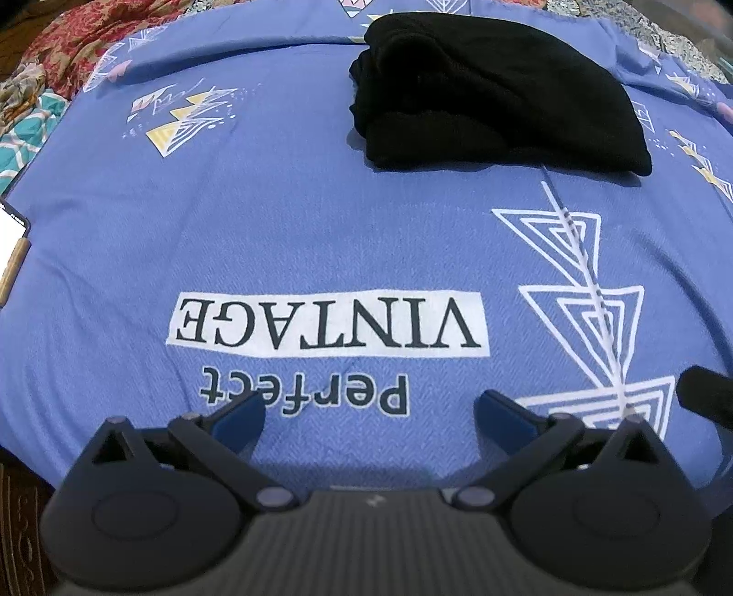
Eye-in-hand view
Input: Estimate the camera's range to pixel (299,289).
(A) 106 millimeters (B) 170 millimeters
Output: (B) 170 millimeters
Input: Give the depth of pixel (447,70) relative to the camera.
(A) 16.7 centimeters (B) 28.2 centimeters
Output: (A) 16.7 centimeters
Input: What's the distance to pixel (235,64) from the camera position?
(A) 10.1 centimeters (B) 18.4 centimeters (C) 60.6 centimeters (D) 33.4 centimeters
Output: (D) 33.4 centimeters
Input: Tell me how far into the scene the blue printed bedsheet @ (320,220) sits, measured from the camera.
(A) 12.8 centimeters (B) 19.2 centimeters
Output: (B) 19.2 centimeters
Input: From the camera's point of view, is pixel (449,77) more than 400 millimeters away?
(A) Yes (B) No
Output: (B) No
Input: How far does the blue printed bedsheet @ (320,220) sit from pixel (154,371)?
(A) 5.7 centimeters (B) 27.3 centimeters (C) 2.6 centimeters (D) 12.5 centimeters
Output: (D) 12.5 centimeters
